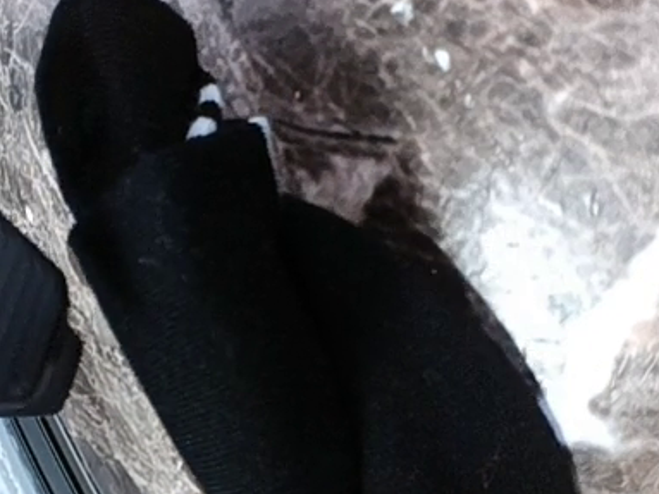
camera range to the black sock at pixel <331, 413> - 6.9 cm
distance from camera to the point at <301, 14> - 7.9 cm
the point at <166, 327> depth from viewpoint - 6.7 cm
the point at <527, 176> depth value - 6.4 cm
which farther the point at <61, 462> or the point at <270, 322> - the point at <61, 462>
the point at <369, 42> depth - 7.3 cm
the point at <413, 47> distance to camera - 7.0 cm
